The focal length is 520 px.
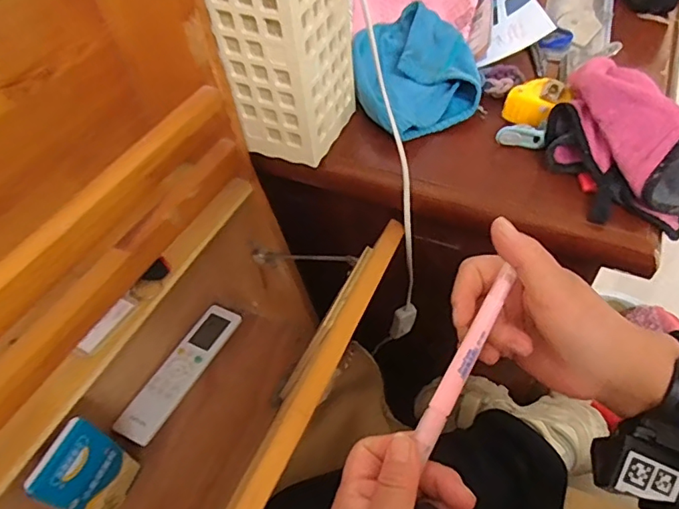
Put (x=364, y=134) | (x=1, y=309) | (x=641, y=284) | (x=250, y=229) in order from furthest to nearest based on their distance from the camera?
(x=641, y=284) > (x=250, y=229) > (x=364, y=134) > (x=1, y=309)

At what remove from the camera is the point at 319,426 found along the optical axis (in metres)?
0.607

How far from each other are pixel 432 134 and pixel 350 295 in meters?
0.187

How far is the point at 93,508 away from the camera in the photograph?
0.542 metres

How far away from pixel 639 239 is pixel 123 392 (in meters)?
0.576

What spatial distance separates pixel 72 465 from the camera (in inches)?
20.15

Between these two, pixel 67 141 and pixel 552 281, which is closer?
pixel 552 281

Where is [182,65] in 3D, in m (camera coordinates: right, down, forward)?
(-0.125, -0.153, 0.445)

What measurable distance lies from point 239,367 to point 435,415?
44.8 centimetres

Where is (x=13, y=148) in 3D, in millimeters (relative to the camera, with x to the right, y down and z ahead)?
(-254, -82, 443)

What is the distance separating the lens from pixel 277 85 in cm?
44.8

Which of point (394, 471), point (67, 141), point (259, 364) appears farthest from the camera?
point (259, 364)

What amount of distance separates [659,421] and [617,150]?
0.250m

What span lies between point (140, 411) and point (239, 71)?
1.369 feet

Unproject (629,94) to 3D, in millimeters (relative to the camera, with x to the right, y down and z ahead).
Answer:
(251, -138, 425)

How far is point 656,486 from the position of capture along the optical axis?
0.898 feet

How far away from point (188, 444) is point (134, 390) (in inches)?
3.65

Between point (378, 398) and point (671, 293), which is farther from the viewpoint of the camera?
point (671, 293)

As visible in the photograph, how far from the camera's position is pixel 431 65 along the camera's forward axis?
55.1cm

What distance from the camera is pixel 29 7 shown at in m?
0.404

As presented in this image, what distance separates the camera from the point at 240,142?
508 mm

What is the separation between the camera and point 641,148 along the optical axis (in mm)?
423
